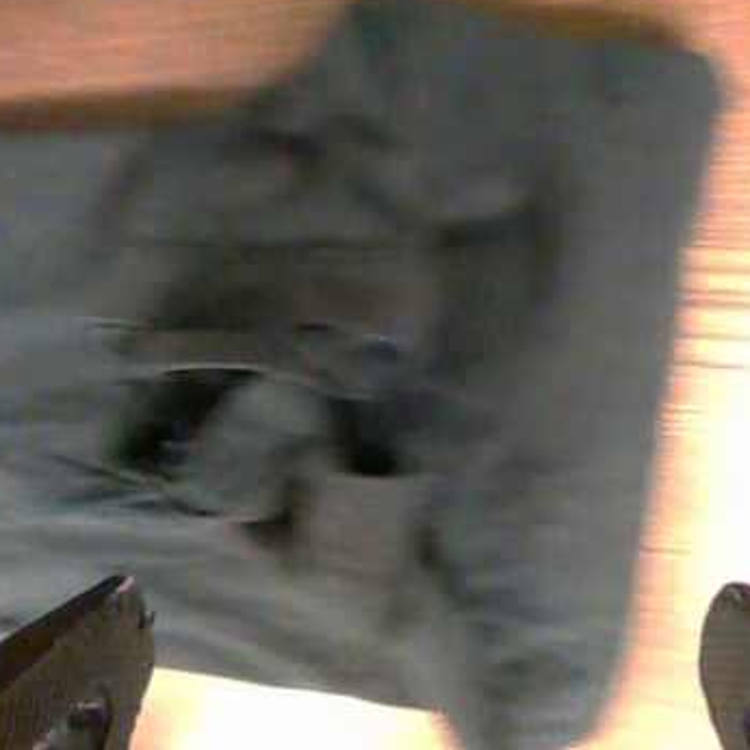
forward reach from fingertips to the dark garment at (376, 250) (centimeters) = 15.1
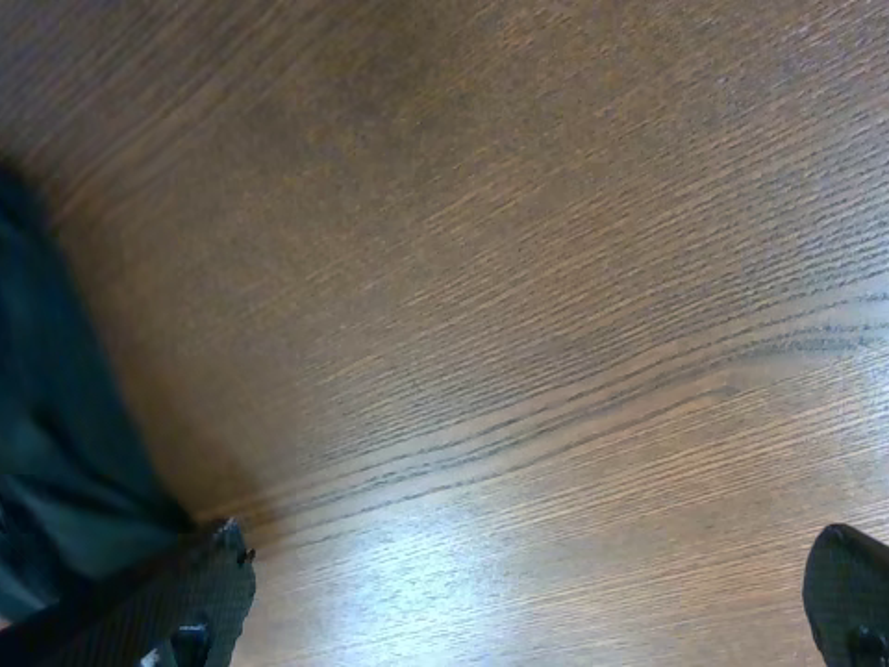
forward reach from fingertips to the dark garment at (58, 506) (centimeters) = 15.5
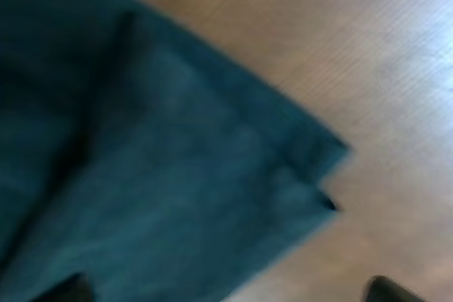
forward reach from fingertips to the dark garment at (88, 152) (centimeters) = 10.1
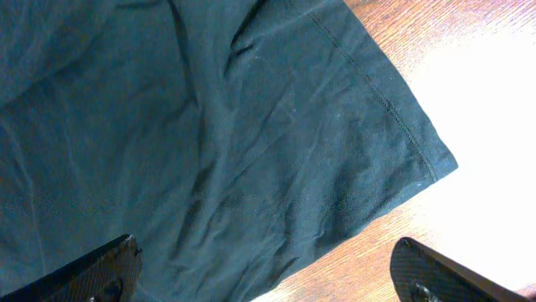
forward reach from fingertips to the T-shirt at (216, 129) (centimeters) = 16.8
